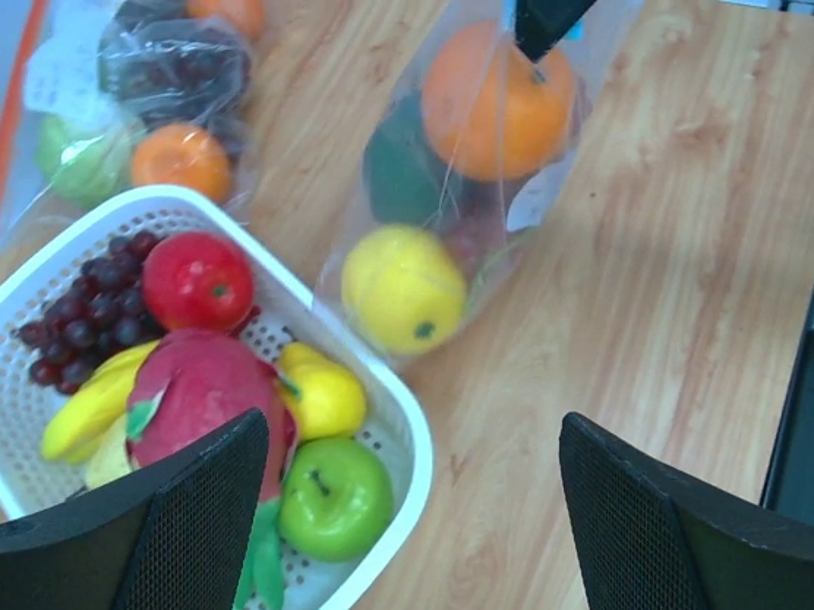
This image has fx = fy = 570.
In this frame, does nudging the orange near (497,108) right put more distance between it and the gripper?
yes
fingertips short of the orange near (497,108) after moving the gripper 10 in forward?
no
